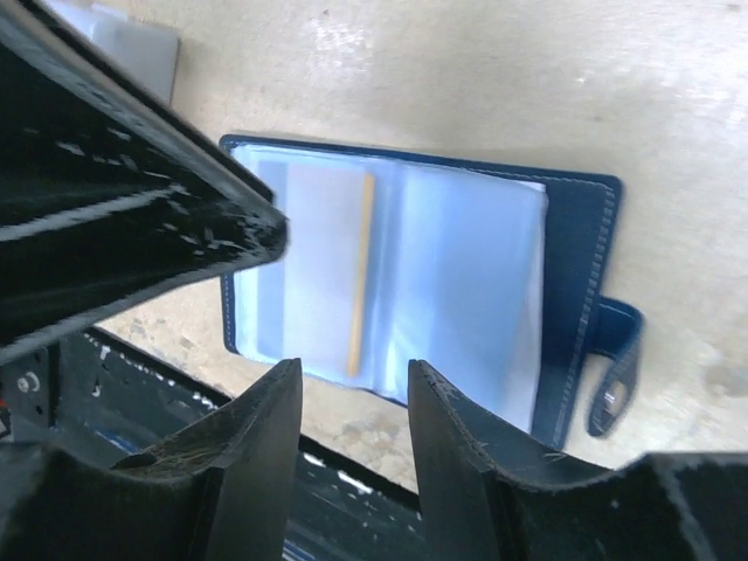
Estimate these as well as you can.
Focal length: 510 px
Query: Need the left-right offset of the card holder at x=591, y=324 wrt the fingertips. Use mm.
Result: Something like 81 mm to the right.
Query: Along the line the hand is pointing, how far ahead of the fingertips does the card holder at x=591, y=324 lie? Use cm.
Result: 2.6 cm in the pointing direction.
